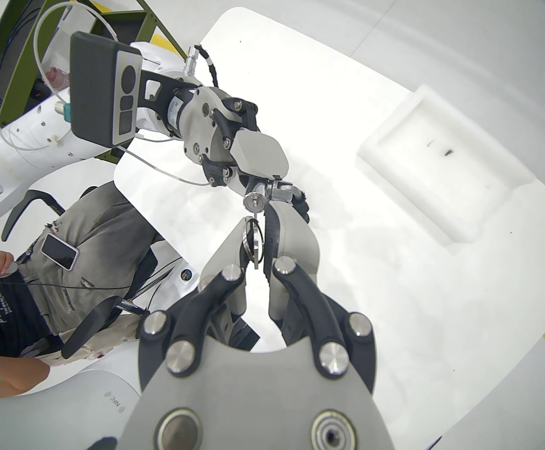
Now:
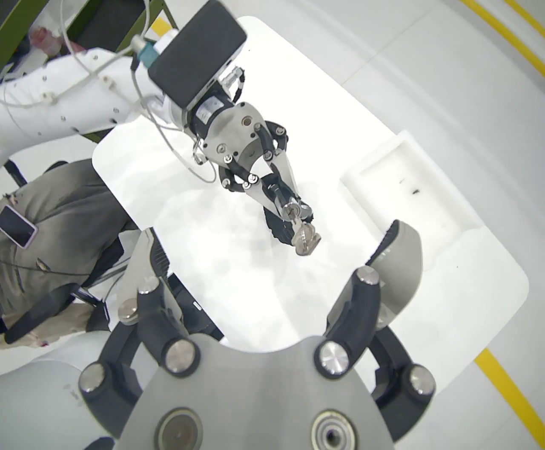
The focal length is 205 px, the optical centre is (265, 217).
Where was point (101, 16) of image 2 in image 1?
hidden
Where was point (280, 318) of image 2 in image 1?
hidden
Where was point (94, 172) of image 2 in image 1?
[118, 192]
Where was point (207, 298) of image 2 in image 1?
hidden
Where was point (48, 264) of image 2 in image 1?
[92, 282]
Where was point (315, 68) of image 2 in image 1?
[310, 41]
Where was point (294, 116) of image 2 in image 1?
[295, 97]
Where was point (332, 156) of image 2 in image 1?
[343, 131]
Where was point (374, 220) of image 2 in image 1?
[402, 191]
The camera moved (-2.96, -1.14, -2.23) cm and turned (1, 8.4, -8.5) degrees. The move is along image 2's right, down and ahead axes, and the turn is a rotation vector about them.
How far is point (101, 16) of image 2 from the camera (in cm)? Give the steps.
Match in image 1: hidden, so can't triangulate
Depth by eye ≈ 72.4 cm
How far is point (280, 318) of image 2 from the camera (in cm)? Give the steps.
Match in image 1: hidden, so can't triangulate
Depth by eye ≈ 44.9 cm
